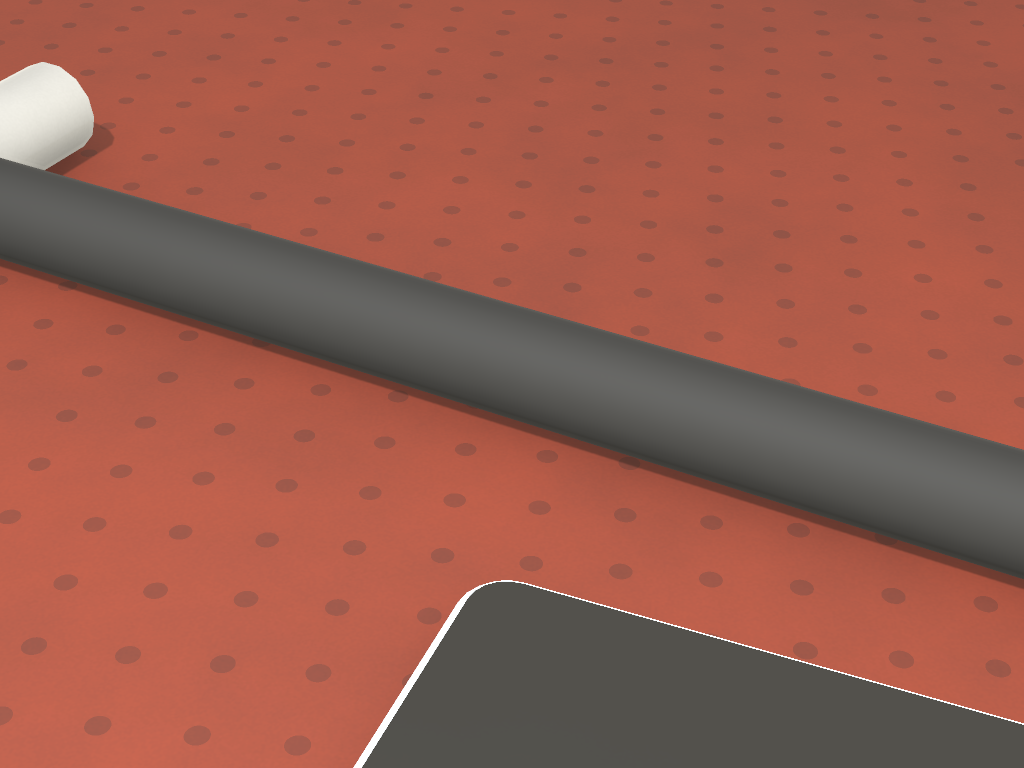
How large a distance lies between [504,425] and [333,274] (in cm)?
5.3

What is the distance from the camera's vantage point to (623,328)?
0.409 metres

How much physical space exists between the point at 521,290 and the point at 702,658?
14.6 centimetres

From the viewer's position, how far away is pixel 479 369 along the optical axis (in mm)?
362

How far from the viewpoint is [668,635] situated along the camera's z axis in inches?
12.07

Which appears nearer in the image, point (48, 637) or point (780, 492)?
point (48, 637)

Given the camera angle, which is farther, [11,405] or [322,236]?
[322,236]

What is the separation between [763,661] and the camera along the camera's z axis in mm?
302

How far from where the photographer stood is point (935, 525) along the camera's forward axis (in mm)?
327

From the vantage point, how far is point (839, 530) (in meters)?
0.346

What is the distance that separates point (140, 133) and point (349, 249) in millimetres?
95

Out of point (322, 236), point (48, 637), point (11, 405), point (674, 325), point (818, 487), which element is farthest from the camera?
point (322, 236)

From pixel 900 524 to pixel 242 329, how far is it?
0.160m

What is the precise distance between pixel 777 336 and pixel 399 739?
0.167m

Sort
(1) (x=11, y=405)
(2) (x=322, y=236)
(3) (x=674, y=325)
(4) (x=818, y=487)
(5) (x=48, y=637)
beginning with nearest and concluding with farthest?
(5) (x=48, y=637), (4) (x=818, y=487), (1) (x=11, y=405), (3) (x=674, y=325), (2) (x=322, y=236)

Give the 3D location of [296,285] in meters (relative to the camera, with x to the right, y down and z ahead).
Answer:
(-0.050, -0.023, 0.379)

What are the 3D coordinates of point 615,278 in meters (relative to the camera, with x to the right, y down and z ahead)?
(0.027, -0.028, 0.429)

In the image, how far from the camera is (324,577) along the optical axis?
330 millimetres

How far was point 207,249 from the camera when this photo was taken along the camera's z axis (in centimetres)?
38.9

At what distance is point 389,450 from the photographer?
1.198 ft

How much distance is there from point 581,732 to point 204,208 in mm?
223

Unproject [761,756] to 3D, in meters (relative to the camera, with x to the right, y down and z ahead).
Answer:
(0.043, 0.064, 0.282)
